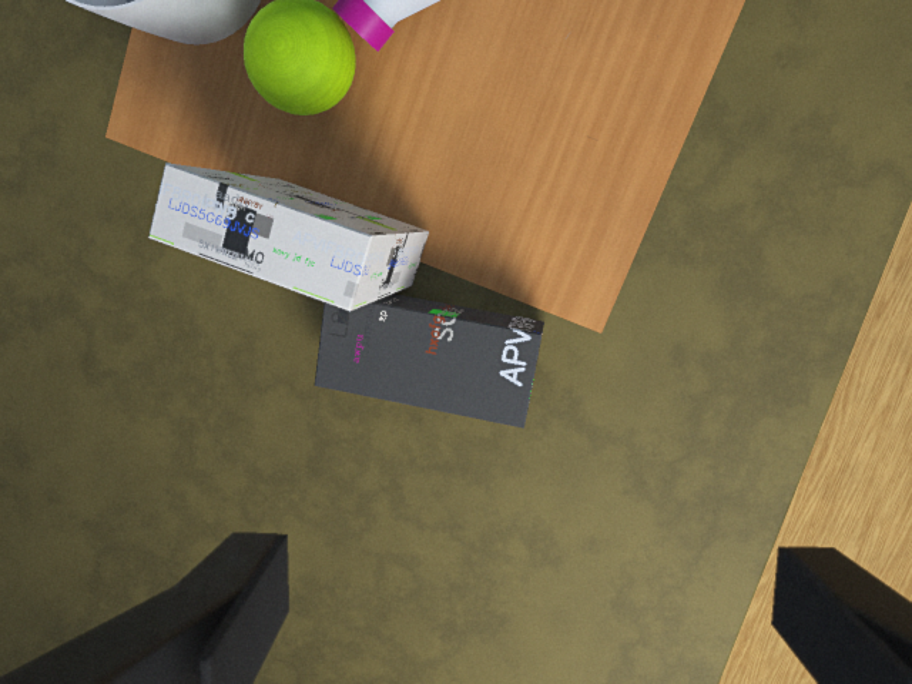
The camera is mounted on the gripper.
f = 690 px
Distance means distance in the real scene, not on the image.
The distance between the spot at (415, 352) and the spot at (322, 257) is 9.4 cm.
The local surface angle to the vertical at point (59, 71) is 90 degrees.
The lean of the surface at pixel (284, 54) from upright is 79 degrees.
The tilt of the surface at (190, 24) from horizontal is 87 degrees.
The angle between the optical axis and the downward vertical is 13 degrees.
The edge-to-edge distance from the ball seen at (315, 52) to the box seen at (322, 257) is 3.7 cm.
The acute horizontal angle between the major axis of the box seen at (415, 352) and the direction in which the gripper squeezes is 8 degrees.
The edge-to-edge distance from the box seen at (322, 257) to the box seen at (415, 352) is 0.7 cm.
